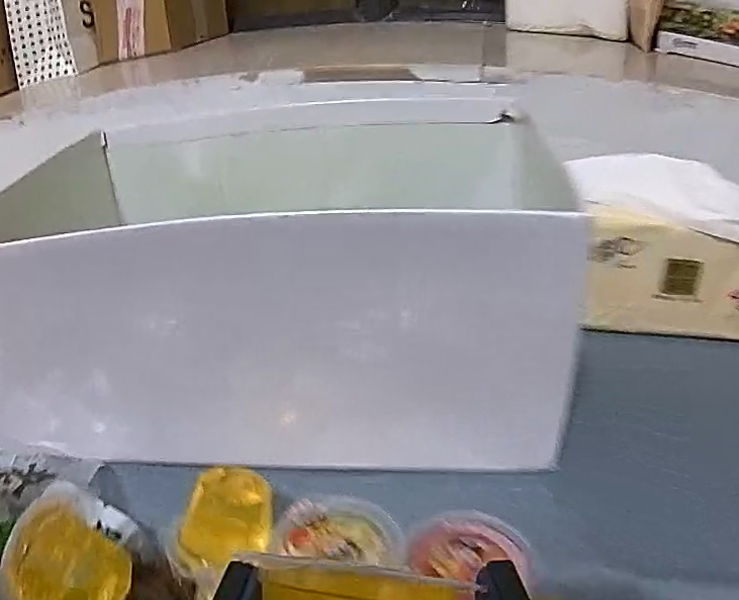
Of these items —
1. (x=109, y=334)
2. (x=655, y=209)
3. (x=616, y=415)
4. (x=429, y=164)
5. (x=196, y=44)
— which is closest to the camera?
(x=109, y=334)

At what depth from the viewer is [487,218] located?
0.203m

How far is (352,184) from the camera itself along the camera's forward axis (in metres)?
0.410

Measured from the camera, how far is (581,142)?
0.464 meters

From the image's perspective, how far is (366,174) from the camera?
405mm

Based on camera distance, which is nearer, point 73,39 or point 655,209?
point 655,209

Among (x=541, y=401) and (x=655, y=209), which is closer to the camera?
(x=541, y=401)

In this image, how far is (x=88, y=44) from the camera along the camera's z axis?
0.795 meters

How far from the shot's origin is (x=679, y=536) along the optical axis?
0.722ft

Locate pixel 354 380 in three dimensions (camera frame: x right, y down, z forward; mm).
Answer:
(-6, 31, 241)

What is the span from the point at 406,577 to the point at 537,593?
0.130 meters

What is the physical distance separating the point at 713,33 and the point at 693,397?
0.582 m

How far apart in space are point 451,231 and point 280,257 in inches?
2.32

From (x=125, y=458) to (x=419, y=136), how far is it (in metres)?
0.260

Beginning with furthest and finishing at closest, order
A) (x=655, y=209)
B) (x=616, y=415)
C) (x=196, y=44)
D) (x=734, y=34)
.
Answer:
(x=196, y=44) > (x=734, y=34) > (x=655, y=209) > (x=616, y=415)

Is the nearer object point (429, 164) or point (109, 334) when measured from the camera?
point (109, 334)

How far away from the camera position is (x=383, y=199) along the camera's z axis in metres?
0.412

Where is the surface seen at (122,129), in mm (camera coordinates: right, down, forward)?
(-170, -126, 404)

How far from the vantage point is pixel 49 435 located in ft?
0.895

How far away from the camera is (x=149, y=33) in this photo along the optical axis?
79.6 cm

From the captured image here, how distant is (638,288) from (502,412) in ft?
0.479

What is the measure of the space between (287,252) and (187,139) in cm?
23.4

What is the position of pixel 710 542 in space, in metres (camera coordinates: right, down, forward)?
(0.143, 0.095, 0.216)
